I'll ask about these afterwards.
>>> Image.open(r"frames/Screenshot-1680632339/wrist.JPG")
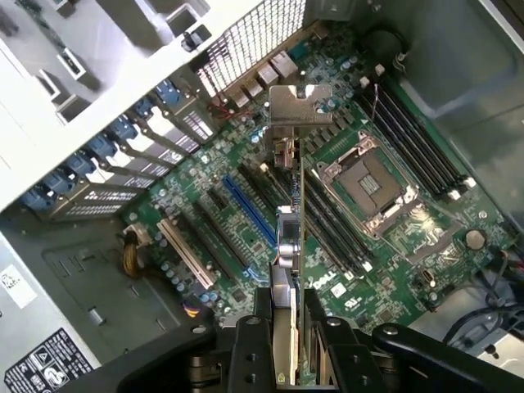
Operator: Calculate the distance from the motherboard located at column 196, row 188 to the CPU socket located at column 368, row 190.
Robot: around 181 millimetres
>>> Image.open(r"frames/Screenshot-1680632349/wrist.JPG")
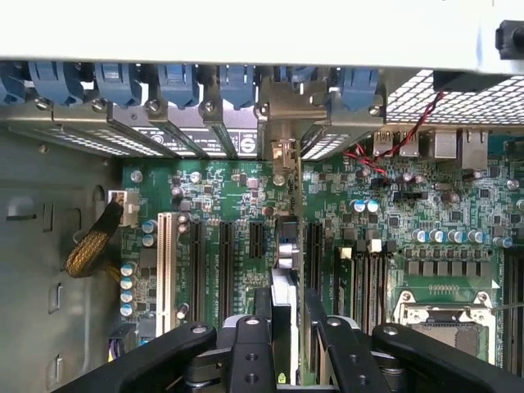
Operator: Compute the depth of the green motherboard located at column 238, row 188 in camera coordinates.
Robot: around 228 millimetres
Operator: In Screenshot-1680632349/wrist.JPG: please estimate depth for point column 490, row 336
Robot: around 229 millimetres
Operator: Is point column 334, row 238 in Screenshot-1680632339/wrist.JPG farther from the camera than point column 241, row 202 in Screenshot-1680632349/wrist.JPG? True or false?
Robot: true
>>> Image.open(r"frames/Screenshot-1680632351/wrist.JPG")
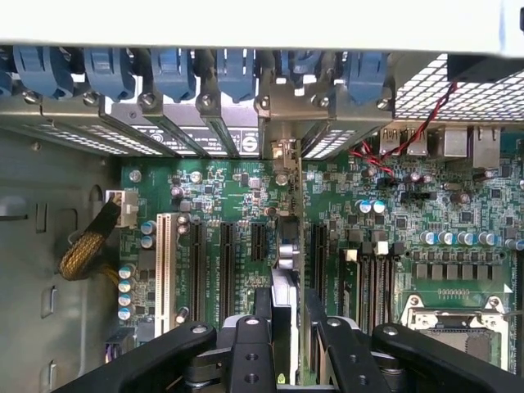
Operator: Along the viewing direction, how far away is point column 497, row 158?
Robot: around 192 millimetres
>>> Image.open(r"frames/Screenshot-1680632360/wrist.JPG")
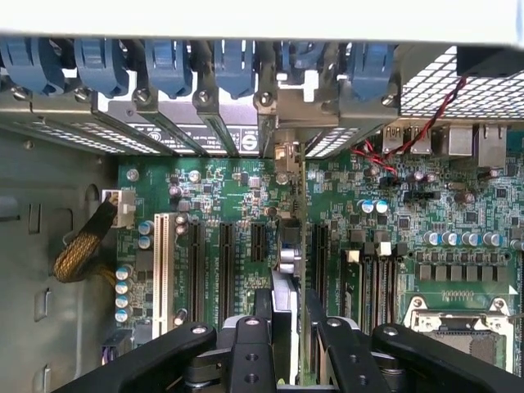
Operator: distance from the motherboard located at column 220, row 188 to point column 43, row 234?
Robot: around 102 millimetres
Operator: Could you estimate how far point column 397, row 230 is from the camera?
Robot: around 216 millimetres
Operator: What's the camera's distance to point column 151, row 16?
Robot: around 65 millimetres
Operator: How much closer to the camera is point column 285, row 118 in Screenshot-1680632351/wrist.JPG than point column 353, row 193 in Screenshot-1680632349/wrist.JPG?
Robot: 115 millimetres
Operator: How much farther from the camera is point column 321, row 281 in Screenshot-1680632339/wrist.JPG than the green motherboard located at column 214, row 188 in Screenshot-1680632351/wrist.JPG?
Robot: 119 millimetres
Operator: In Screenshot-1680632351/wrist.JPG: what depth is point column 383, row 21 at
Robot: around 70 millimetres
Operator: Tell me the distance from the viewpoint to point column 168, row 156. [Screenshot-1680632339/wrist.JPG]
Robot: around 308 millimetres
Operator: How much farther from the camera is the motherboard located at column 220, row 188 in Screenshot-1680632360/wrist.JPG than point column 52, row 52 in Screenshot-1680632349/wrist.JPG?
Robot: 140 millimetres
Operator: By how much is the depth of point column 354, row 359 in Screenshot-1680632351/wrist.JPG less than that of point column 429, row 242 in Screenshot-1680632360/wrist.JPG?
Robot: 130 millimetres
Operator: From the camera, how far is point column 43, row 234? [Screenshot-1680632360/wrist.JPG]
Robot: around 156 millimetres
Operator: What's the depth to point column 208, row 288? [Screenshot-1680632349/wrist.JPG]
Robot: around 226 millimetres
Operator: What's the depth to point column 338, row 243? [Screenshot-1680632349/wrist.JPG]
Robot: around 228 millimetres
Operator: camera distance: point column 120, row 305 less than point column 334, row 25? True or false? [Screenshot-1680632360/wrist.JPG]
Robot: false
